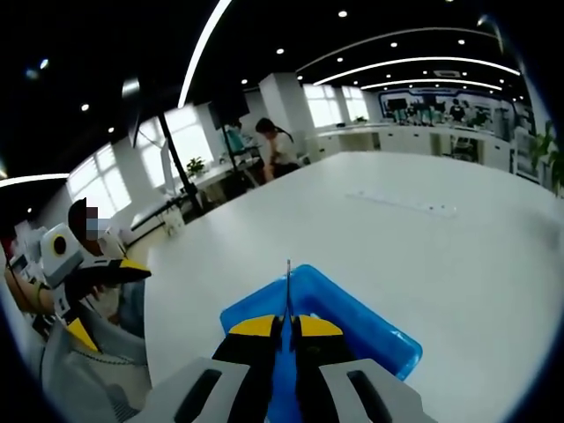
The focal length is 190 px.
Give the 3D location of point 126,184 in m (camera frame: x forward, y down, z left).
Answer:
(2.807, -0.874, 3.329)

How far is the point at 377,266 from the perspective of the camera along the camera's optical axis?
0.811 ft

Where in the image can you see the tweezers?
(288, 285)

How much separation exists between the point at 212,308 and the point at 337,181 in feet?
1.755

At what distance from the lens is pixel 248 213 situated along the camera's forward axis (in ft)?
1.864

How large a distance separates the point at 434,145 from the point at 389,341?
2767 millimetres

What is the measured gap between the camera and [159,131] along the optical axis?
2.937 metres

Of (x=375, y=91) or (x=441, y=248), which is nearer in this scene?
(x=441, y=248)

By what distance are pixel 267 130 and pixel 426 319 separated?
2168 millimetres

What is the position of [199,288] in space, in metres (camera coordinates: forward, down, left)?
(0.312, 0.118, 0.160)

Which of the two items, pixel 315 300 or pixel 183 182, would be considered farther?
pixel 183 182

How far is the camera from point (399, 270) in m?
0.225

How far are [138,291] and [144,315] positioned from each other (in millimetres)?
540

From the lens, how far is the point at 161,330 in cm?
23.0

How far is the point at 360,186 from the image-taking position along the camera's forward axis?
51.8 cm

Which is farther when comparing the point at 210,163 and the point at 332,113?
the point at 332,113

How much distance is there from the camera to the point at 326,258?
297 mm

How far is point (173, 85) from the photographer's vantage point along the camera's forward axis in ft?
7.217
